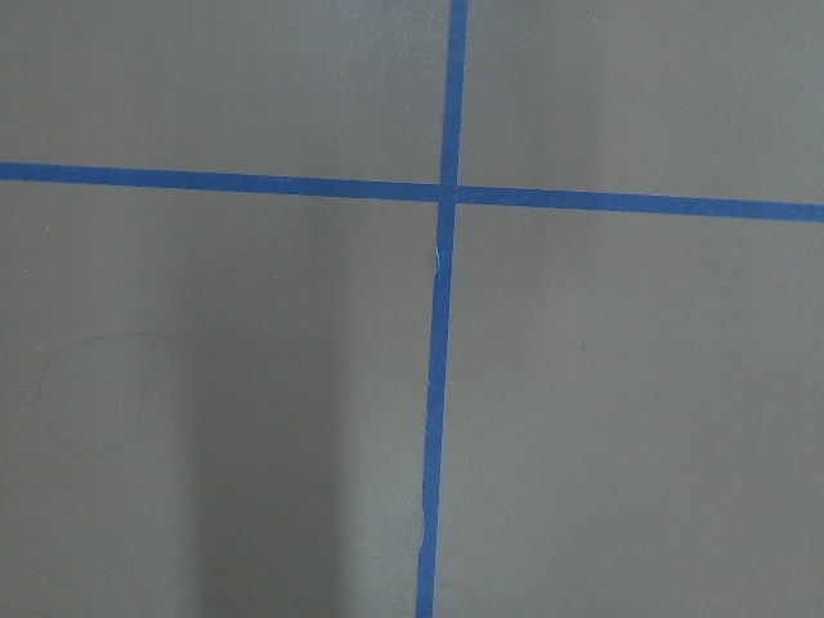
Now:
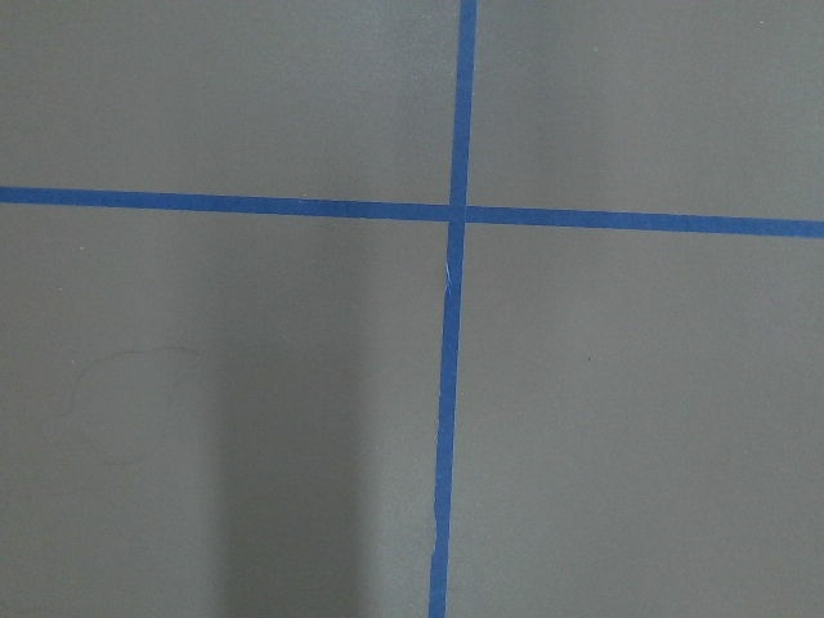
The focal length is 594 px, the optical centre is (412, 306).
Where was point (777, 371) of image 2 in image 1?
[775, 359]
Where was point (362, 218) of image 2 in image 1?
[347, 197]
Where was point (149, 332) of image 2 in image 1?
[121, 318]
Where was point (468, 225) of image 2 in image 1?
[458, 206]
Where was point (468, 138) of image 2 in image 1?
[459, 113]
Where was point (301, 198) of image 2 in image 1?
[283, 176]
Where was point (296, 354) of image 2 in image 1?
[277, 341]
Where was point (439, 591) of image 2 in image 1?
[427, 586]
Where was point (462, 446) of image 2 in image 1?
[451, 436]
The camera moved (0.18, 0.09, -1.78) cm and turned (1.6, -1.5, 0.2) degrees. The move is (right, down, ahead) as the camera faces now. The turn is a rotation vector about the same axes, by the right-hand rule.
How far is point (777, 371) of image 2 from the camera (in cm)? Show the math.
In image 1: (775, 359)
Lens distortion: small
Corrected for the turn = (775, 359) rotated by (-1.6, 1.5, -0.2) degrees = (798, 375)
Disparity in x = 798 − 777 = 21 px
Pixels from centre = 798 − 412 = 386 px
Depth = (focal length × move right − pixels from centre × move ahead) ÷ disparity = (594 × 0.18 − 386 × (-1.78)) ÷ 21 = (106.92 − (-687.08)) ÷ 21 = 794 ÷ 21 = 37.8 cm
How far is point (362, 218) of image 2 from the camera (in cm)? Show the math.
In image 1: (347, 197)
Lens distortion: small
Corrected for the turn = (347, 197) rotated by (-1.6, 1.5, -0.2) degrees = (363, 215)
Disparity in y = 215 − 218 = -3 px, too small to triangulate
Depth by eye ≈ 37.3 cm
